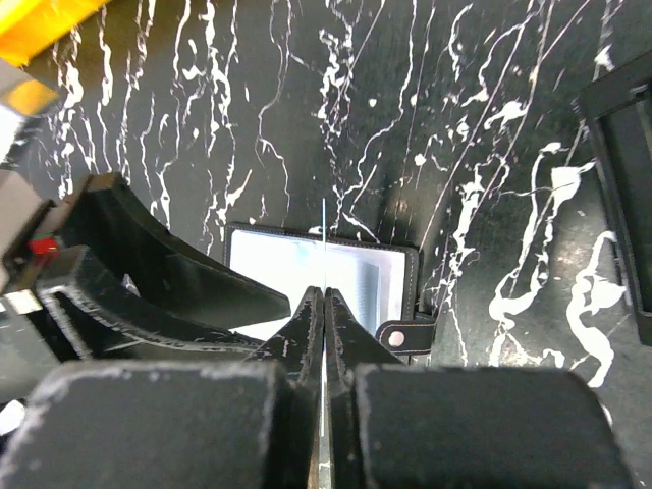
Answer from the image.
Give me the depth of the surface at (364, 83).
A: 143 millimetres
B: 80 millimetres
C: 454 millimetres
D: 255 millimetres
D: 255 millimetres
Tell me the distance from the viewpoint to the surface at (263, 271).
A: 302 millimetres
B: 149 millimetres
A: 302 millimetres
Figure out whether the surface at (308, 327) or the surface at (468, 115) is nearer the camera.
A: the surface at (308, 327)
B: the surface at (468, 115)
A: the surface at (308, 327)
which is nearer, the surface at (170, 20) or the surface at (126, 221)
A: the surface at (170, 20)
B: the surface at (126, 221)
B: the surface at (126, 221)
